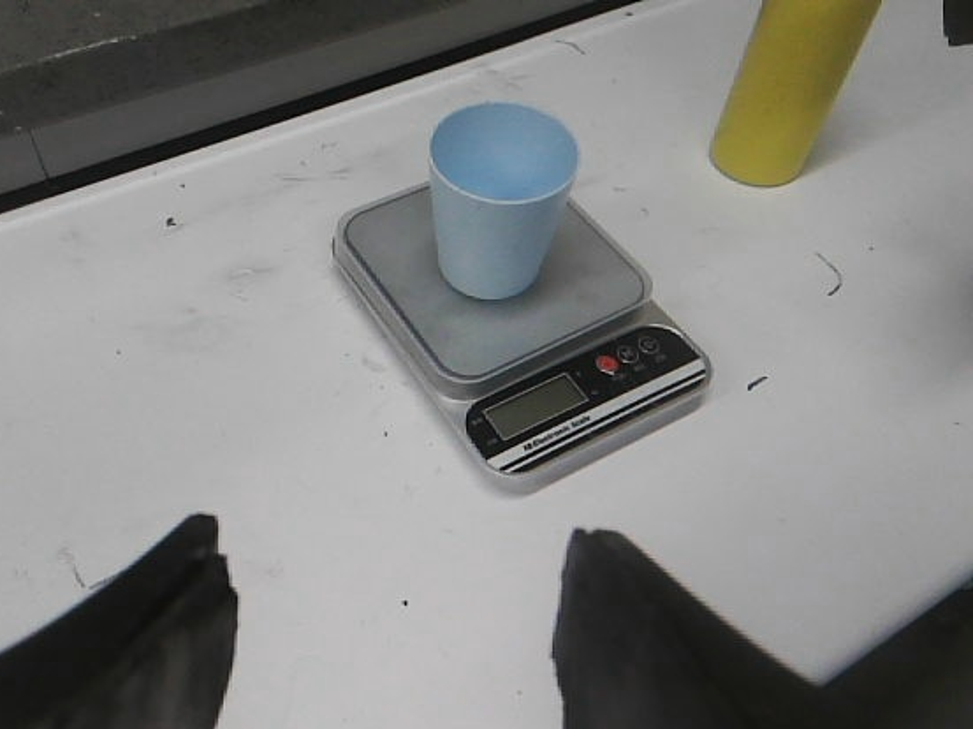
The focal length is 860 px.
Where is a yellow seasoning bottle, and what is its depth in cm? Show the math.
Location: (803, 48)
Endpoints: (742, 60), (833, 102)
Apparent size = √((833 − 742)² + (102 − 60)²) = 100 px
Real size ≈ 6.2 cm
Depth = focal length × real size / apparent size = 860 × 6.2 / 100 = 53.3 cm
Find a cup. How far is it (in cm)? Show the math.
Location: (502, 157)
Endpoints: (504, 103), (504, 296)
Apparent size = 296 − 103 = 193 px
Real size ≈ 10.0 cm
Depth = focal length × real size / apparent size = 860 × 10.0 / 193 = 44.6 cm
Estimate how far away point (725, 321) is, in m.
0.522
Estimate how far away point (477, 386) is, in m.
0.450
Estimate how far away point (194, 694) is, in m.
0.102
